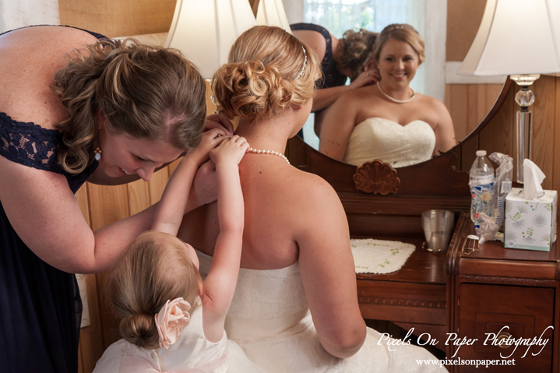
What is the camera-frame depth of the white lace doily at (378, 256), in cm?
175.4
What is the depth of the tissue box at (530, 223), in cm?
137.2
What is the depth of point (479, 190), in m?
1.498
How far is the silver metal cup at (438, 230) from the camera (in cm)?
172.9
